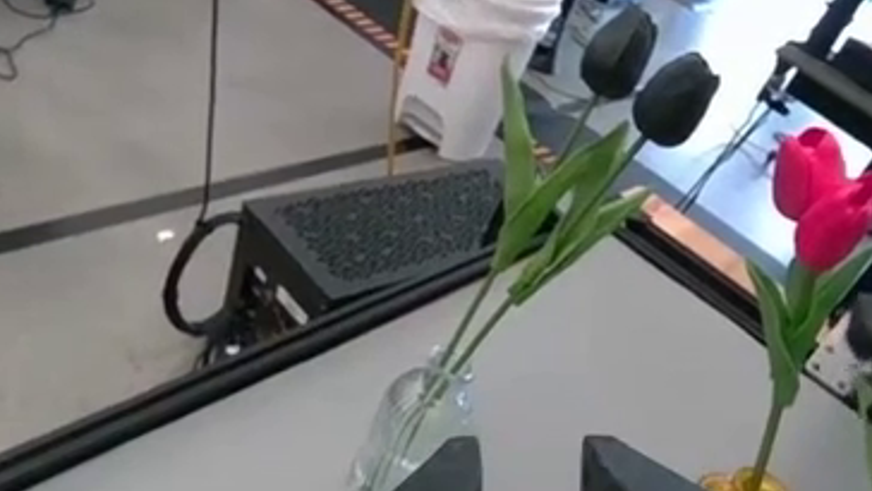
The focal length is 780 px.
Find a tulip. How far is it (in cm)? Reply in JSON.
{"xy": [671, 104], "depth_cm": 37.2}
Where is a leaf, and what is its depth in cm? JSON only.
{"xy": [772, 302], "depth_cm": 40.5}
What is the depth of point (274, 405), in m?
0.542
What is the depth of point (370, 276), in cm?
115.2
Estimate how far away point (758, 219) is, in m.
3.206
